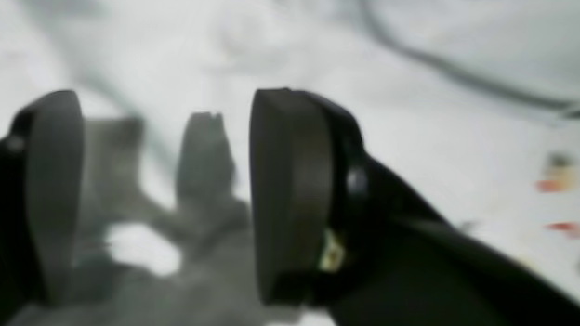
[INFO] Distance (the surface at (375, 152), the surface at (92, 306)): 5.3 inches
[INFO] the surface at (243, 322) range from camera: 8.2 inches
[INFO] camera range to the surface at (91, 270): 8.1 inches
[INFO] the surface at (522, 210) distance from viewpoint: 8.6 inches
